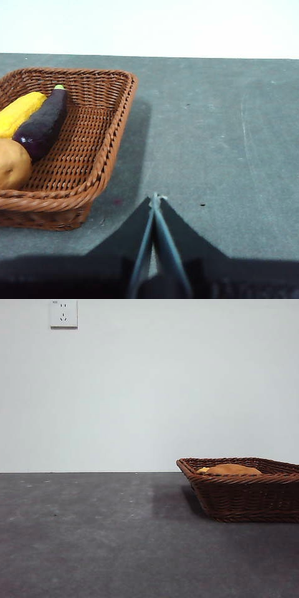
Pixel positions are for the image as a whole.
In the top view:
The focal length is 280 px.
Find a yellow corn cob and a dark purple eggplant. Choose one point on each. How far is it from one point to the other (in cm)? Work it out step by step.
Yellow corn cob: pixel (13, 114), depth ~ 33.7 cm
Dark purple eggplant: pixel (43, 124), depth ~ 32.4 cm
Offset in the image plane ~ 4.3 cm
Depth offset = 33.7 - 32.4 = 1.3 cm
Total distance = sqrt(offset in the image plane**2 + depth offset**2) = sqrt(4.3**2 + 1.3**2) = 4.5 cm
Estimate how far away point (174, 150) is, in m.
0.378
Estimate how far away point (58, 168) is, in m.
0.318
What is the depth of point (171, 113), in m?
0.468
